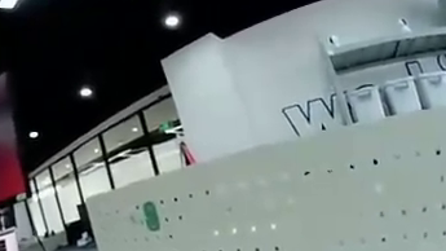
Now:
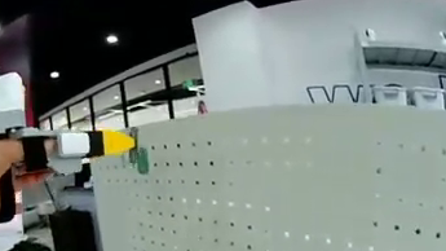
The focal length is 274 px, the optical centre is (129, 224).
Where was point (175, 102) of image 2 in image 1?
[155, 147]
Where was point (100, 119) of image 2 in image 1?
[83, 174]
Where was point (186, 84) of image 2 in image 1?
[163, 128]
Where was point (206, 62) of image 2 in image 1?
[180, 104]
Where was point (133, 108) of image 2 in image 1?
[115, 159]
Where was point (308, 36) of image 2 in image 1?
[274, 58]
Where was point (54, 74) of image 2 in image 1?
[34, 134]
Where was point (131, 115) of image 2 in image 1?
[113, 167]
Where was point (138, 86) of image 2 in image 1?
[117, 136]
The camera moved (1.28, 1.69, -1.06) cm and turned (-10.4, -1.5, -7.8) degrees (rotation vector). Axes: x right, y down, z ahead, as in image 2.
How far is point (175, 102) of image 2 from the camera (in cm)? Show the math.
In image 1: (155, 147)
Lens distortion: too large to triangulate
Depth ≈ 377.7 cm
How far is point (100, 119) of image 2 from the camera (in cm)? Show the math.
In image 1: (83, 174)
Lens distortion: too large to triangulate
Depth ≈ 500.3 cm
